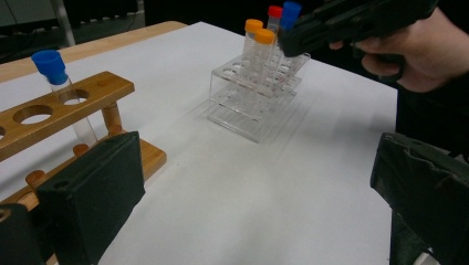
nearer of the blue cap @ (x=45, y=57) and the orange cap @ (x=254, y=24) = The blue cap
